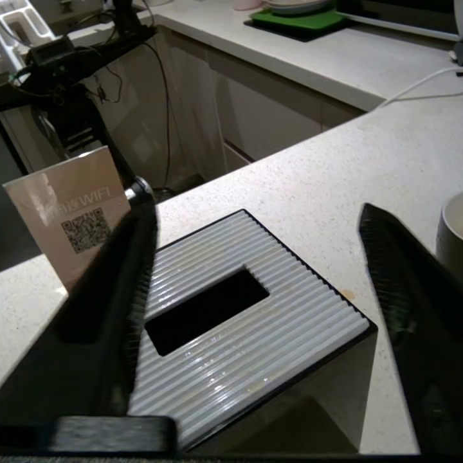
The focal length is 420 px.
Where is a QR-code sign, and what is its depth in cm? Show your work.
Pixel: (87, 230)
Edges: (68, 238), (107, 222)
Size in pixels = √((107 - 68)² + (238 - 222)²) = 42 px
Real size ≈ 4.3 cm
Distance = focal length × real size / size in pixels = 420 × 4.3 / 42 = 43.0 cm
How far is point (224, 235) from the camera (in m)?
0.289
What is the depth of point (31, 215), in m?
0.403
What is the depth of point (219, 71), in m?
1.318
